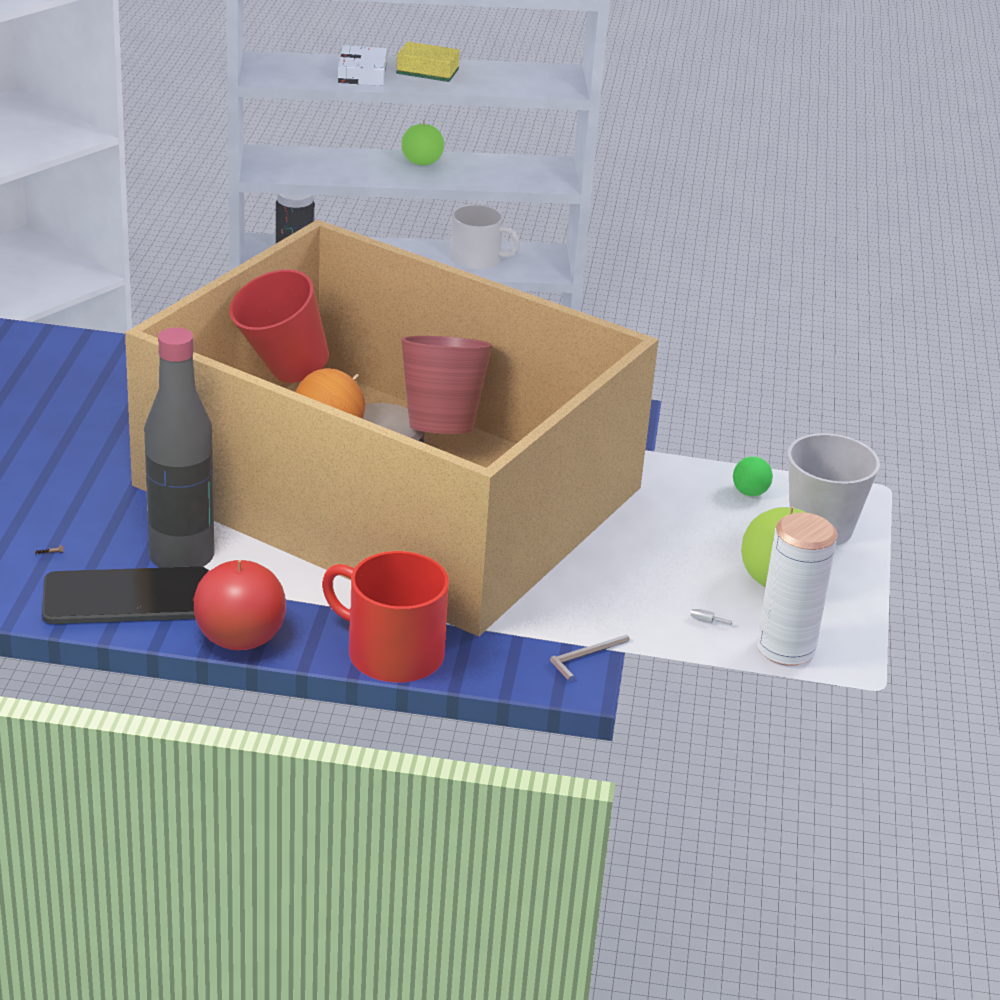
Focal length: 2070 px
I want to know how far the ball at pixel 752,476 is from the camera. I need it in m. A rough figure will do. Answer: 2.0
I want to know how far the ball at pixel 752,476 is from the can at pixel 796,588. I need it in m. A rough figure will do. Answer: 0.3
distance from camera to the mug at pixel 394,629 (m)? A rough figure will do. Answer: 1.8
which of the cup at pixel 282,323 and the spot at 365,720 does the camera see from farther away Answer: spot at 365,720
